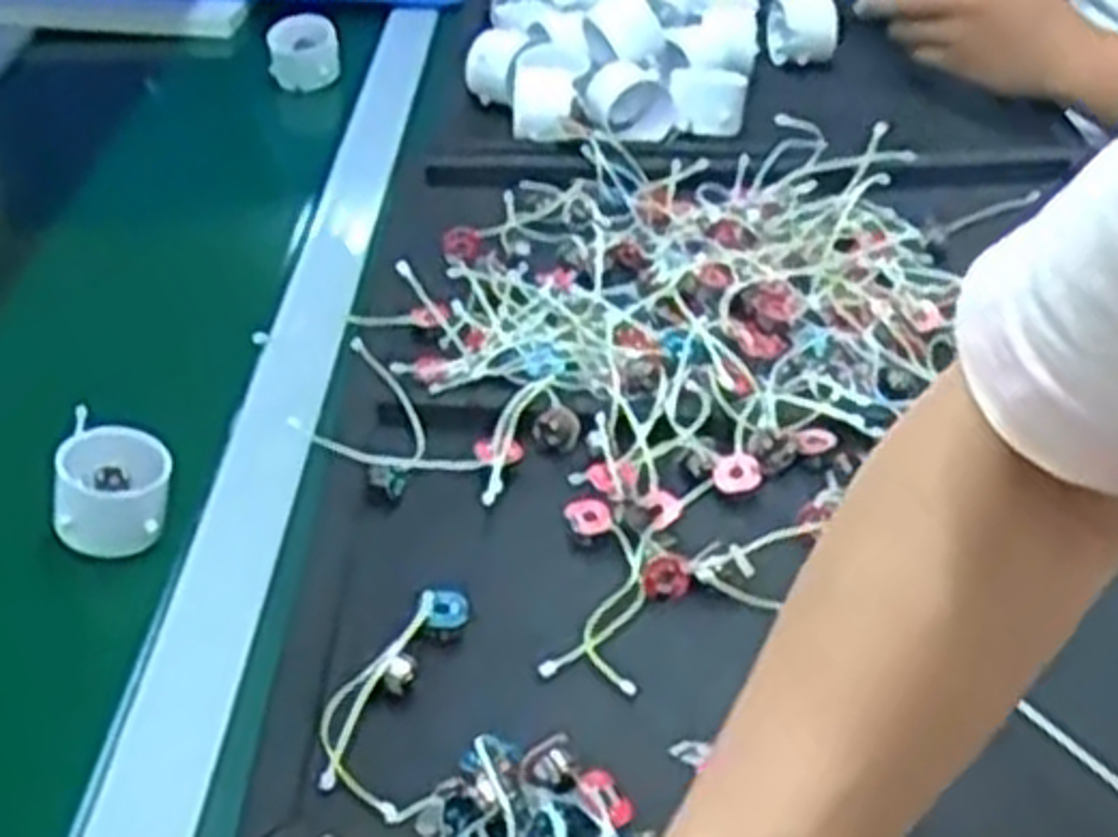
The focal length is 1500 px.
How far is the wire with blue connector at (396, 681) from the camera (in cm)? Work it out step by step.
Opposite edges: (444, 587), (373, 812)
Real span ≈ 8.9 cm
Span in pixels = √((444 − 373)² + (812 − 587)²) = 236 px
Distance from the camera = focal length × real span ÷ span in pixels = 1500 × 8.9 ÷ 236 = 56.6 cm
